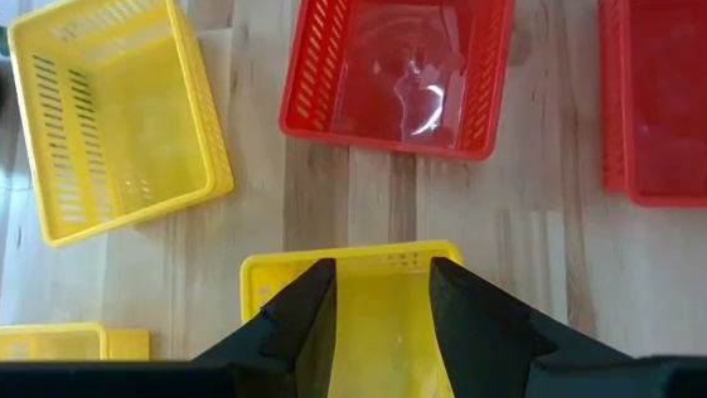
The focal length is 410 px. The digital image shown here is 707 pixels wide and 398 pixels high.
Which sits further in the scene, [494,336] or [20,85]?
[20,85]

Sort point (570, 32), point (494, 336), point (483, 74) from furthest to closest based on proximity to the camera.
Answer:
point (570, 32) > point (483, 74) > point (494, 336)

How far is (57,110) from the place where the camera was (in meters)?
0.272

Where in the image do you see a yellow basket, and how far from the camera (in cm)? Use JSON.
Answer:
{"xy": [379, 355], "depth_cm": 25.2}

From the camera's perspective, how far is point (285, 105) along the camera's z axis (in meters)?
0.222

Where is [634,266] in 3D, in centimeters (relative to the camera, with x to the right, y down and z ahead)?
(16.5, 4.0, 23.7)

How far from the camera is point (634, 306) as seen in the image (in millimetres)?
234

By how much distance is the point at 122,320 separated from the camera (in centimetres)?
28.4

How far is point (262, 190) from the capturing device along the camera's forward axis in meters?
0.281

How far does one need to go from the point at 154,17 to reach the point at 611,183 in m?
0.311

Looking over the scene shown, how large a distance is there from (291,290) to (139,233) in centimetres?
25.3

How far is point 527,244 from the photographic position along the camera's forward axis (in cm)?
24.9

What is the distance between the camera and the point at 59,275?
11.69 inches

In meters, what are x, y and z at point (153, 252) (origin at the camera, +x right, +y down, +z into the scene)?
(-0.143, 0.038, 0.288)

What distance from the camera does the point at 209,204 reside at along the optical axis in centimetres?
28.6

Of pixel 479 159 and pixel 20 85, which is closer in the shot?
pixel 479 159

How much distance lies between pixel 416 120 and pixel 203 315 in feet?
0.637

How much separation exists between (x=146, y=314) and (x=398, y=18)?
0.269 metres
